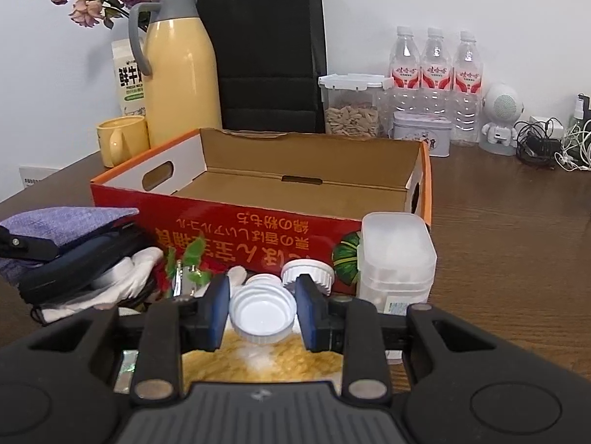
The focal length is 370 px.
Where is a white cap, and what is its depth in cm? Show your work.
Position in the image: (328, 275)
Endpoints: (282, 271), (334, 279)
Size in the image = √((334 − 282)² + (279 − 271)²) = 53 px
True size ≈ 4.0 cm
Depth = focal length × true size ÷ size in the image = 370 × 4.0 ÷ 53 = 27.9 cm
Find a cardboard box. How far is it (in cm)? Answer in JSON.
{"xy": [279, 188], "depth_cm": 48.9}
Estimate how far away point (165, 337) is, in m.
0.075
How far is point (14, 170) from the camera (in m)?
1.286
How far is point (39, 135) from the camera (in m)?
1.135
